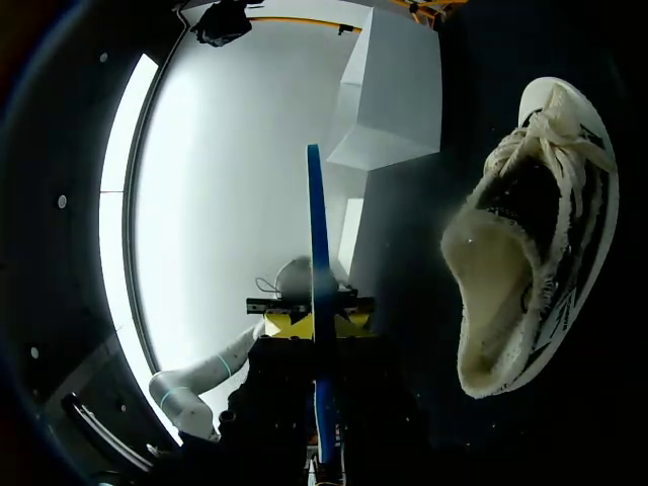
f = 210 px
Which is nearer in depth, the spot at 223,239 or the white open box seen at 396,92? The white open box seen at 396,92.
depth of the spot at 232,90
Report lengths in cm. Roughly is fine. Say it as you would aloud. One hundred nineteen centimetres.
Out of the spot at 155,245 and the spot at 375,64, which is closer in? The spot at 375,64.
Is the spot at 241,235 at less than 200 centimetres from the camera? Yes.
